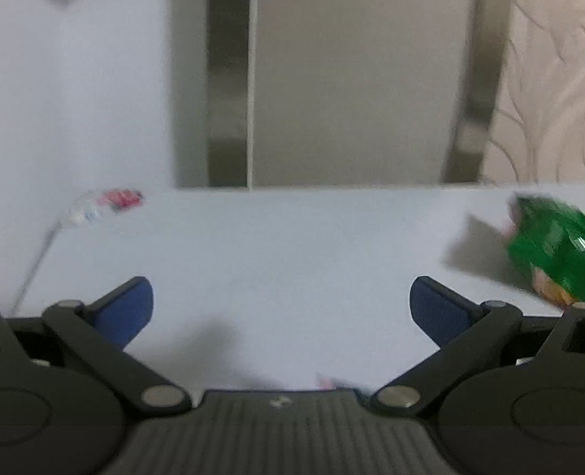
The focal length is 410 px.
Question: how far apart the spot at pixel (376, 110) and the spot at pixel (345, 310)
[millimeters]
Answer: Approximately 290 mm.

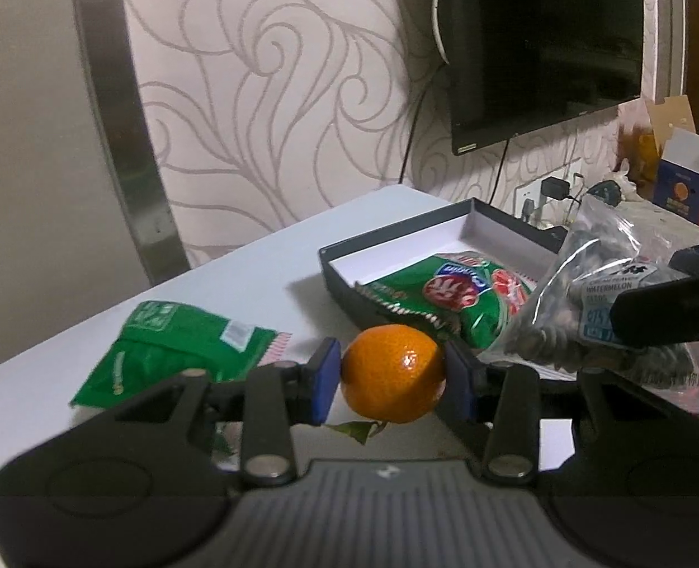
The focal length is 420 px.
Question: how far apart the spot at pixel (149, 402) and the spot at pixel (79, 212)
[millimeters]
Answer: Approximately 426 mm.

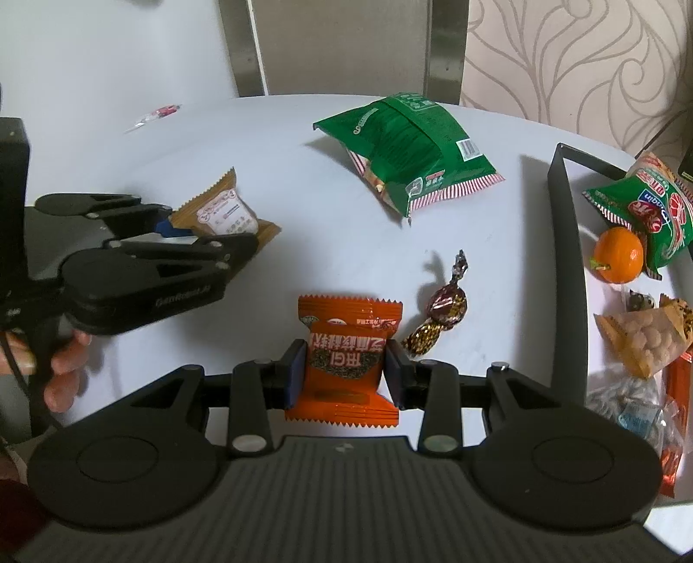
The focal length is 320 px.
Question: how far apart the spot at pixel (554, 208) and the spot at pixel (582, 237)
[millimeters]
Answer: Approximately 36 mm.

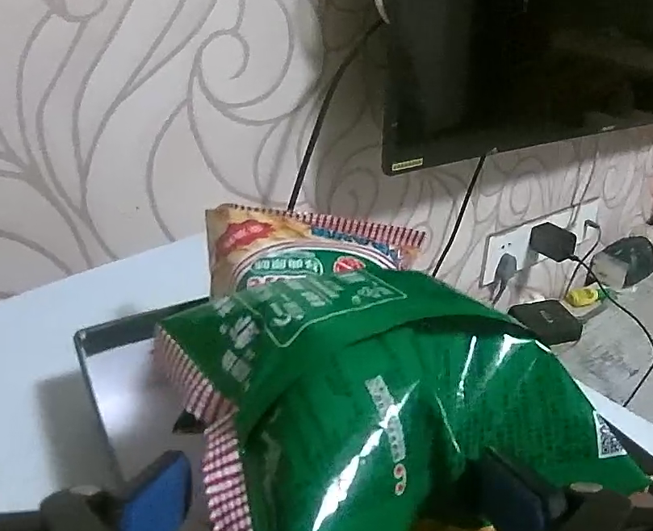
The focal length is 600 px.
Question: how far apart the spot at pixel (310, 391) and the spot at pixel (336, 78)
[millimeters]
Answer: Approximately 546 mm.

